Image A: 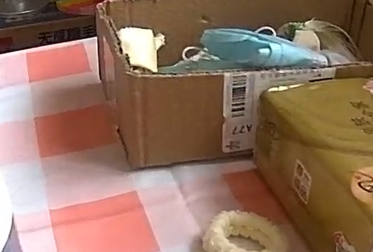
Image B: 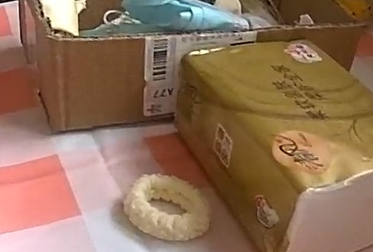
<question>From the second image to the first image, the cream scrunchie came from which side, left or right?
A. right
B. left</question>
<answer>B</answer>
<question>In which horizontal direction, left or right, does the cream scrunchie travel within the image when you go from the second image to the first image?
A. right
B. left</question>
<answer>A</answer>
